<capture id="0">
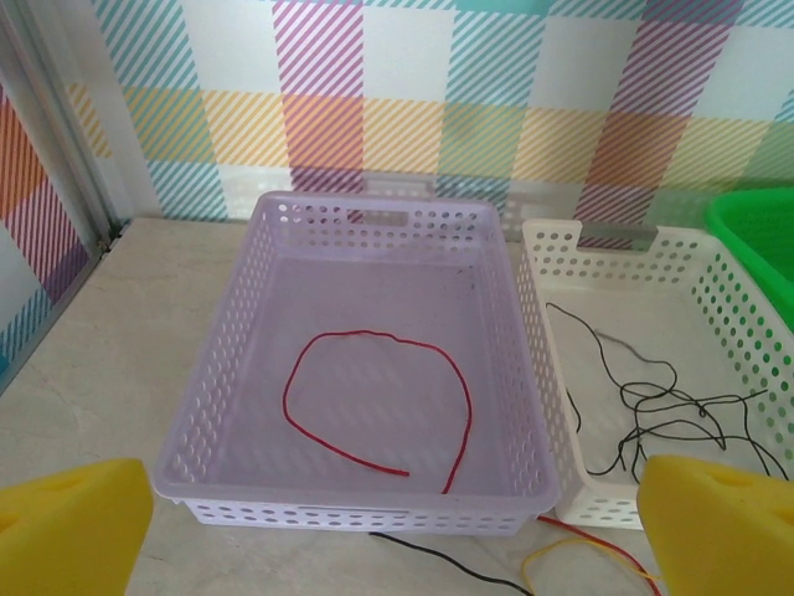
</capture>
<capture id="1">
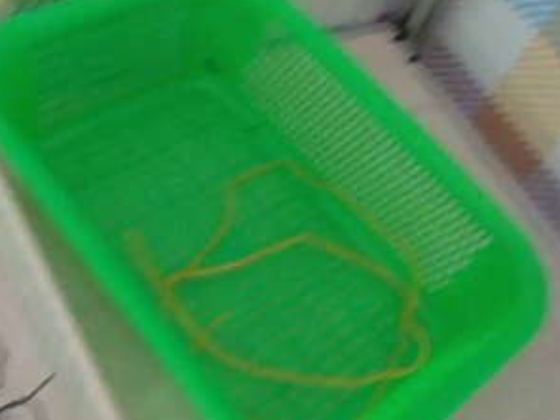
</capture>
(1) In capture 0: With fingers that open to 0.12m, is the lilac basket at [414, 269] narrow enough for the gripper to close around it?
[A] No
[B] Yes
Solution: [A] No
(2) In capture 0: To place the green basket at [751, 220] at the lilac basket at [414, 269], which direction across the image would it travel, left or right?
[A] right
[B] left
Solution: [B] left
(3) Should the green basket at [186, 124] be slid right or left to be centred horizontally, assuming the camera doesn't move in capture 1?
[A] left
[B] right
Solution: [B] right
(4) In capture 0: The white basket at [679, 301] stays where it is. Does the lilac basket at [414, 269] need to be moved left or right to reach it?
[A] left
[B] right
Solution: [B] right
